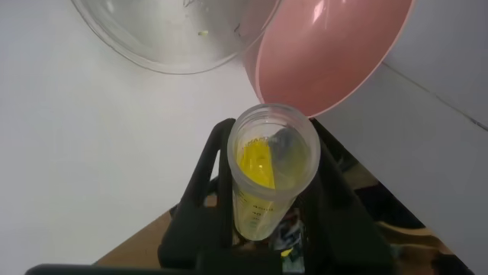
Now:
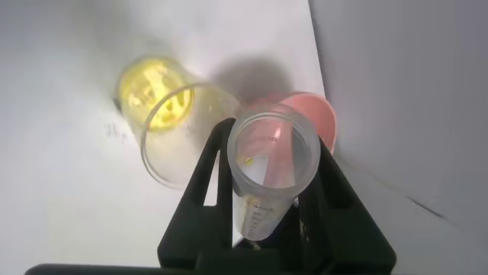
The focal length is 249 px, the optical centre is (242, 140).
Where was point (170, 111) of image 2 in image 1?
out of view
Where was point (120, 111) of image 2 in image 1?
out of view
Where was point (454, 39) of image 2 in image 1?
out of view
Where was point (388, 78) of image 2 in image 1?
out of view
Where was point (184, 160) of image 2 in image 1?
[182, 44]
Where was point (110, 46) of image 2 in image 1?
out of view
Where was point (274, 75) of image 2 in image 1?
out of view
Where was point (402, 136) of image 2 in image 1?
out of view
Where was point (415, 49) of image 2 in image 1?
out of view
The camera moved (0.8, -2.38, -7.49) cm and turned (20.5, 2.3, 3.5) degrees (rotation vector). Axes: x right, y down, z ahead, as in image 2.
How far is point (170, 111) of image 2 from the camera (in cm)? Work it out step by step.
Match in image 1: out of view, so can't triangulate
Depth by eye ≈ 25.6 cm
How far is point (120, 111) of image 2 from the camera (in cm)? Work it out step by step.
Match in image 1: out of view, so can't triangulate
Depth by eye ≈ 23.2 cm
